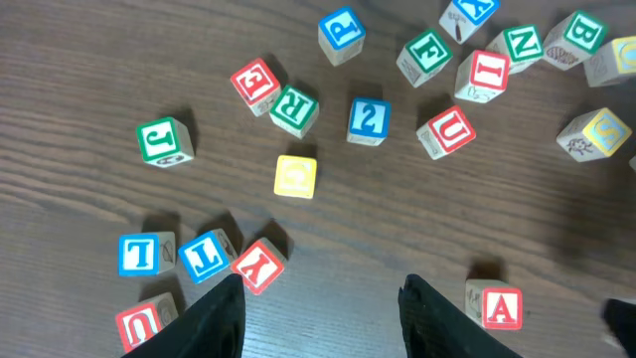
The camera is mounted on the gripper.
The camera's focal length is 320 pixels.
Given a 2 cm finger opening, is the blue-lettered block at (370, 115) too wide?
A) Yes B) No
A
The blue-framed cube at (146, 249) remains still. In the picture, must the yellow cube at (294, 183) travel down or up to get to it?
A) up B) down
B
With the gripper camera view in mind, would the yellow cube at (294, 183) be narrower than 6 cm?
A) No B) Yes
B
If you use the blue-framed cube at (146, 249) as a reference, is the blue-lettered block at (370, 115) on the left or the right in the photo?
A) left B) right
B
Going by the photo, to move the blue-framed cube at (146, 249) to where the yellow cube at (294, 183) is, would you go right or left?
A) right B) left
A
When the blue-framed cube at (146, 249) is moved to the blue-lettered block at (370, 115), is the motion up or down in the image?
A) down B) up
B
